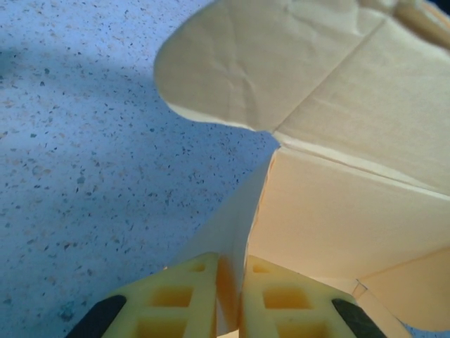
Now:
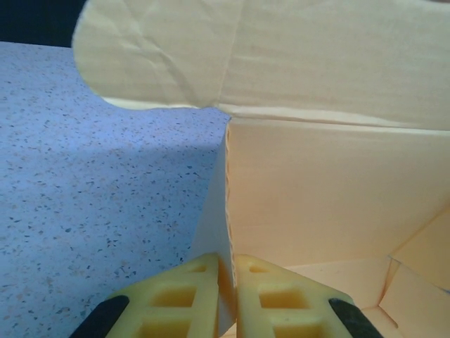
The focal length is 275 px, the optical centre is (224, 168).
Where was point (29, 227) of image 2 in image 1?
[121, 117]
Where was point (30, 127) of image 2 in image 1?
[112, 13]
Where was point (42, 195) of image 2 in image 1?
[129, 90]
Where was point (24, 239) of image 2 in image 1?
[118, 127]
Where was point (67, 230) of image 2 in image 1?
[151, 130]
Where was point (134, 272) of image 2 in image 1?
[203, 181]
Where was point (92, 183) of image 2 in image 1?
hidden
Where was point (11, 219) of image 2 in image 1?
[106, 105]
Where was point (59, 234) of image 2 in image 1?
[145, 131]
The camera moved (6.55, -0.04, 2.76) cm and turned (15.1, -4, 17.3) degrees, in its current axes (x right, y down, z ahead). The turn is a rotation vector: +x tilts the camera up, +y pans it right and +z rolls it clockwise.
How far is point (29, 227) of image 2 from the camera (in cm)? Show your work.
Match in image 1: (121, 117)
Lens distortion: small
Corrected for the turn = (121, 117) rotated by (-15.1, 4, -17.3) degrees = (143, 219)
Shift in x = 143 - 29 = 114 px
Pixels from centre = 143 - 224 = -81 px
Depth = (focal length * move right - pixels from centre * move ahead) / shift = (275 * 6.55 - (-81) * 2.76) / 114 = (1801.25 - (-223.56)) / 114 = 2024.81 / 114 = 17.8 cm
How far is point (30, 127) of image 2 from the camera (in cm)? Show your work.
Match in image 1: (112, 13)
Lens distortion: small
Corrected for the turn = (112, 13) rotated by (-15.1, 4, -17.3) degrees = (116, 131)
Shift in x = 116 - 30 = 86 px
Pixels from centre = 116 - 224 = -108 px
Depth = (focal length * move right - pixels from centre * move ahead) / shift = (275 * 6.55 - (-108) * 2.76) / 86 = (1801.25 - (-298.08)) / 86 = 2099.33 / 86 = 24.4 cm
